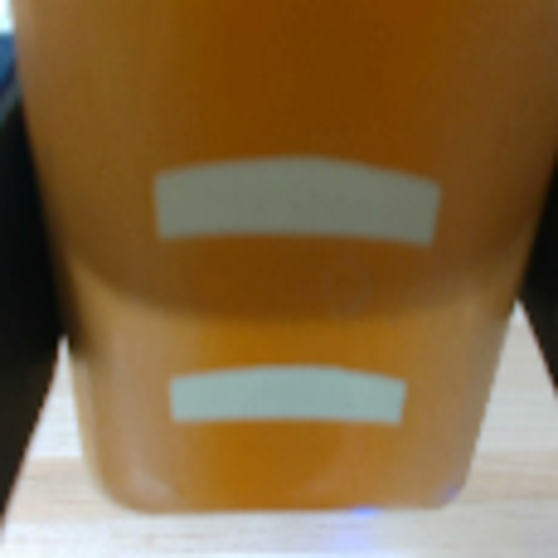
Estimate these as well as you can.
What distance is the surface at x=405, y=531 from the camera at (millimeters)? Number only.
388

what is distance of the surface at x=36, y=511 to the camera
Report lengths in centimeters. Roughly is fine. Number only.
36

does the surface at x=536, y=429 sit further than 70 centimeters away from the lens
nope

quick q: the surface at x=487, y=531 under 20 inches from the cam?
yep

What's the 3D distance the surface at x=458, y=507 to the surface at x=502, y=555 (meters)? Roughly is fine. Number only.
0.05

